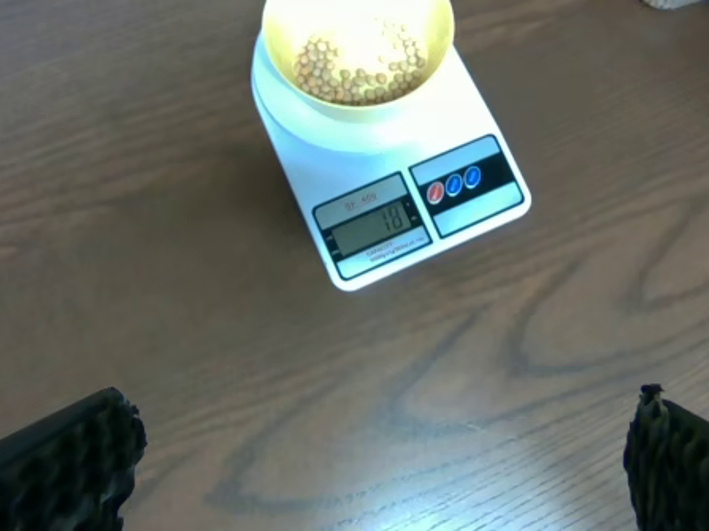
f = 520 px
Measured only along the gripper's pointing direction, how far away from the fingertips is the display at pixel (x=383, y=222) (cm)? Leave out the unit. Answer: 25.3
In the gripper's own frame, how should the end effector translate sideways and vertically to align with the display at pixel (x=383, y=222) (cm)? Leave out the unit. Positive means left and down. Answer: (0.4, 6.9)
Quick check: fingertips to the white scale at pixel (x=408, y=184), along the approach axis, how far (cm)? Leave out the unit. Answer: 27.0
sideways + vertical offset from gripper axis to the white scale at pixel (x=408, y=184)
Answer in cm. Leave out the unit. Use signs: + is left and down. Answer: (-1.3, 4.7)
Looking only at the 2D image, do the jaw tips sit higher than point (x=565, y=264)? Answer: no
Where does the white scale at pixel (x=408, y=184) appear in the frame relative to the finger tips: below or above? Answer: above
